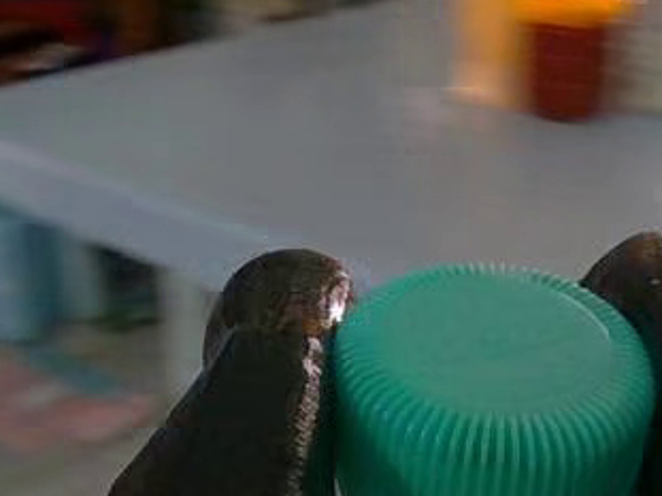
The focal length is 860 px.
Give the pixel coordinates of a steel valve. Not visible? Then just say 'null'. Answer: null
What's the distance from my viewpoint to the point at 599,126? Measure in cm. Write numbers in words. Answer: Fifty-five centimetres.
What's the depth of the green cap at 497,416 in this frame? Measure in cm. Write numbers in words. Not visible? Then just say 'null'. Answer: Seven centimetres.
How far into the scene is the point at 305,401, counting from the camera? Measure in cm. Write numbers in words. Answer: Seven centimetres.
